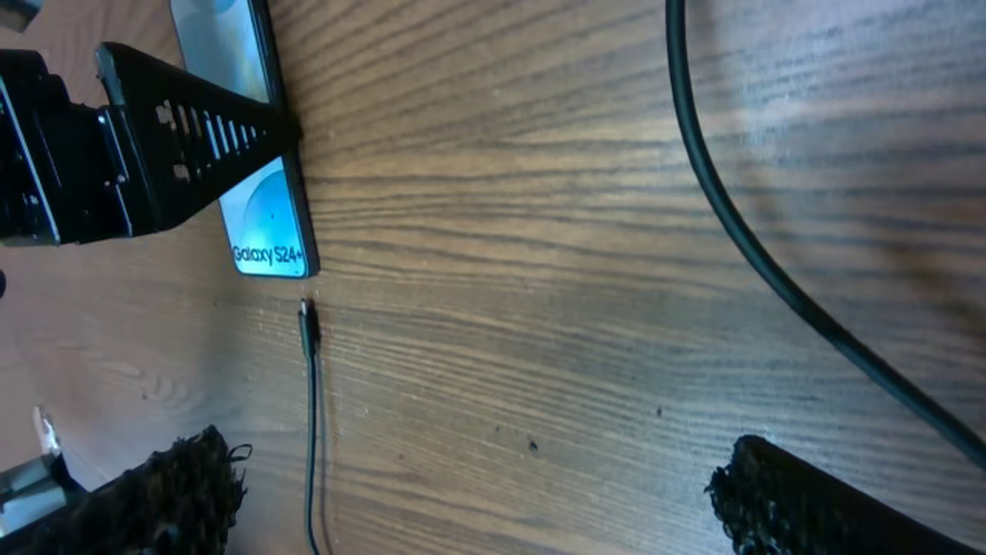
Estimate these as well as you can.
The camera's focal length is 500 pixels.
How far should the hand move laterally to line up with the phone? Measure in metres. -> 0.135 m to the left
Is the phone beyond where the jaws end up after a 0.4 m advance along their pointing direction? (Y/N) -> N
